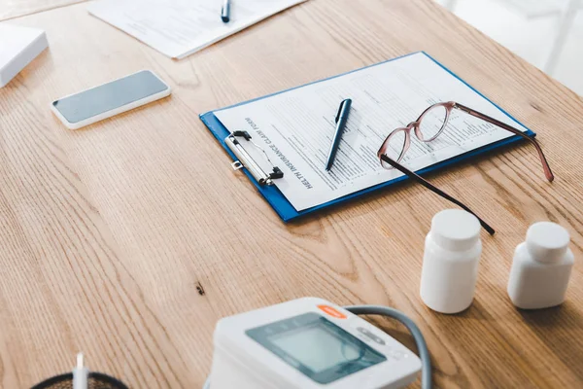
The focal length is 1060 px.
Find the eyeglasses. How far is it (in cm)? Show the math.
Location: (429, 134)
Edge pixels: (385, 140), (546, 159)
Apparent size = √((546 − 385)² + (159 − 140)²) = 162 px
Actual size ≈ 18.2 cm
Distance from the camera = focal length × actual size / apparent size = 1060 × 18.2 / 162 = 119.1 cm
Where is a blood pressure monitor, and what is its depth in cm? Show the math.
Location: (307, 350)
Edge pixels: (216, 344), (418, 358)
Apparent size = √((418 − 216)² + (358 − 344)²) = 202 px
Actual size ≈ 16.9 cm
Distance from the camera = focal length × actual size / apparent size = 1060 × 16.9 / 202 = 88.7 cm
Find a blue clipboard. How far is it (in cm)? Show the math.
Location: (288, 206)
Edge pixels: (235, 159), (530, 130)
Apparent size = √((530 − 235)² + (159 − 130)²) = 296 px
Actual size ≈ 31.1 cm
Distance from the camera = focal length × actual size / apparent size = 1060 × 31.1 / 296 = 111.4 cm
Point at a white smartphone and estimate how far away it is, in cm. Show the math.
Location: (110, 99)
Edge pixels: (55, 115), (165, 83)
Apparent size = √((165 − 55)² + (115 − 83)²) = 115 px
Actual size ≈ 13.5 cm
Distance from the camera = focal length × actual size / apparent size = 1060 × 13.5 / 115 = 124.4 cm
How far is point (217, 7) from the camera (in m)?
1.448
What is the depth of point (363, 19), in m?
1.427
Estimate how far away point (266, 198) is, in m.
1.112
